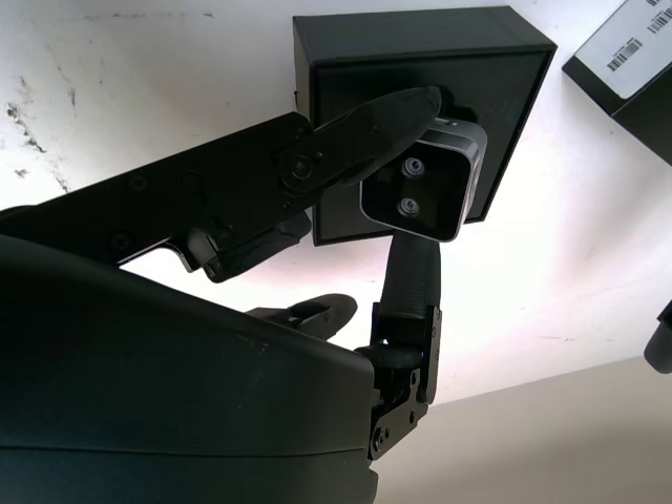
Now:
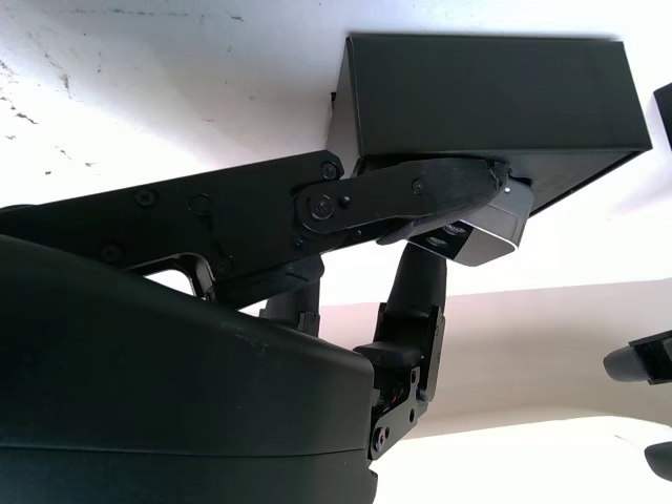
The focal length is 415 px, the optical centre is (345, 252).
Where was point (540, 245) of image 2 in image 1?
[538, 291]
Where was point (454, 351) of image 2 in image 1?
[495, 470]
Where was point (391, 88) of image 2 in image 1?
[334, 41]
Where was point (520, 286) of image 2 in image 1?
[540, 366]
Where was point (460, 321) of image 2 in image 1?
[492, 433]
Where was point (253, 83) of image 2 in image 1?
[228, 85]
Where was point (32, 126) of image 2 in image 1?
[40, 155]
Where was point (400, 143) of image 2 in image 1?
[346, 66]
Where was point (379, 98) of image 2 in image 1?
[325, 46]
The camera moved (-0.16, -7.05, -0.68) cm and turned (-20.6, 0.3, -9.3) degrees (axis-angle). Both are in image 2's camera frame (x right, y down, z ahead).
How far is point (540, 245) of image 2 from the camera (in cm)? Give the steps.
Same point in image 1: (538, 291)
Lens distortion: small
Corrected for the turn = (538, 291) rotated by (20.6, -0.3, 9.3) degrees = (542, 172)
Parallax in y = 172 - 245 = -73 px
Pixels from centre = 172 - 252 = -80 px
Depth = (focal length * move down - pixels from centre * move ahead) / parallax = (415 * (-7.05) - (-80) * (-0.68)) / (-73) = (-2925.75 - 54.4) / (-73) = -2980.15 / (-73) = 40.8 cm
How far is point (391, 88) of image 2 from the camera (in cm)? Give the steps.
Same point in image 1: (334, 41)
Lens distortion: small
Corrected for the turn = (334, 41) rotated by (20.6, -0.3, 9.3) degrees = (388, -200)
Parallax in y = -200 - 88 = -288 px
Pixels from centre = -200 - 252 = -452 px
Depth = (focal length * move down - pixels from centre * move ahead) / parallax = (415 * (-7.05) - (-452) * (-0.68)) / (-288) = (-2925.75 - 307.36) / (-288) = -3233.11 / (-288) = 11.2 cm
